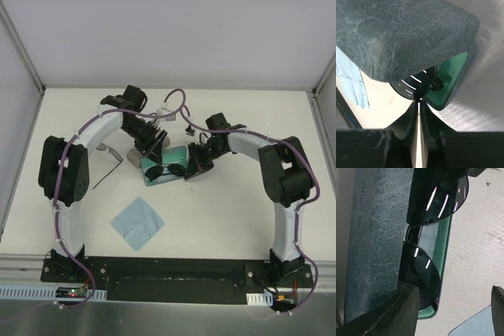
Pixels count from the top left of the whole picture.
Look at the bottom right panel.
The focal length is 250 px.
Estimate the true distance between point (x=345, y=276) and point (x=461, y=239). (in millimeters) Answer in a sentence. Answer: The straight-line distance between point (x=345, y=276) and point (x=461, y=239) is 113 mm.
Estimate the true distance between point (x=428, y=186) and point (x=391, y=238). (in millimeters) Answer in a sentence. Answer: The straight-line distance between point (x=428, y=186) and point (x=391, y=238) is 75 mm.
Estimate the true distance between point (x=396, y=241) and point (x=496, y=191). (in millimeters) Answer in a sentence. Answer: The straight-line distance between point (x=396, y=241) and point (x=496, y=191) is 157 mm.
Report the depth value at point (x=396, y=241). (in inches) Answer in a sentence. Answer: Point (x=396, y=241) sits 5.4 in from the camera.
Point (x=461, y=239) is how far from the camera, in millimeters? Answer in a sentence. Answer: The camera is separated from point (x=461, y=239) by 248 mm.
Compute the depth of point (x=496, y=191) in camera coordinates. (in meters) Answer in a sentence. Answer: The camera is separated from point (x=496, y=191) by 0.250 m.
